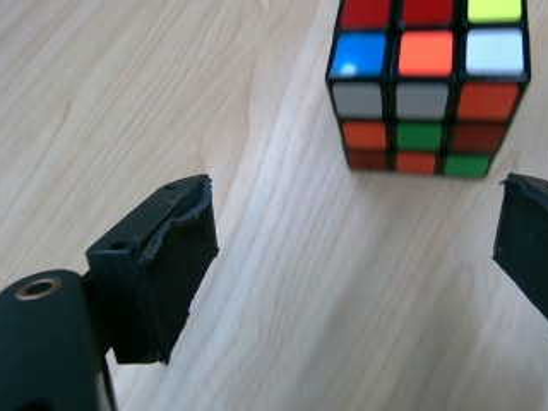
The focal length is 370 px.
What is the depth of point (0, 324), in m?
0.058
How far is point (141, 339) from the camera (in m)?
0.071
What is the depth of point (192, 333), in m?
0.143
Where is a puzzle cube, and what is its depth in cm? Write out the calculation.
Position in the image: (428, 86)
Endpoints: (329, 89), (523, 89)
Apparent size = 523 − 329 = 194 px
True size ≈ 5.3 cm
Distance from the camera = focal length × true size ÷ apparent size = 370 × 5.3 ÷ 194 = 10.1 cm
